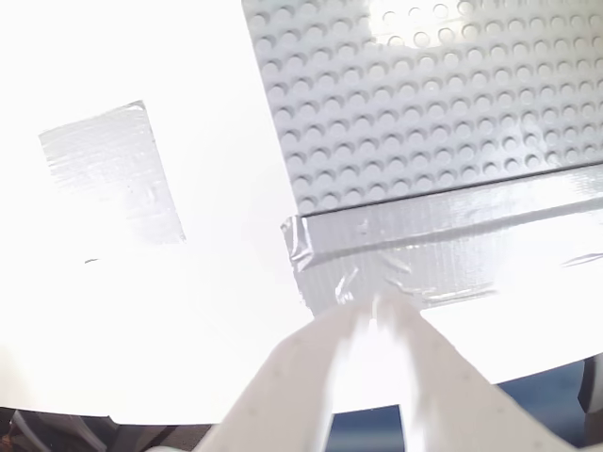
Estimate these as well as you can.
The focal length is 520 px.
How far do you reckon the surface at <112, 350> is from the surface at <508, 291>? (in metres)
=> 0.186 metres
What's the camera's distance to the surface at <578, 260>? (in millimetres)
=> 189 millimetres
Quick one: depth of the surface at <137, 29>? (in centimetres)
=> 16.2 centimetres
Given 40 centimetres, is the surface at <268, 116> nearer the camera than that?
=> Yes
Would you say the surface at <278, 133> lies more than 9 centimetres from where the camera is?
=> Yes
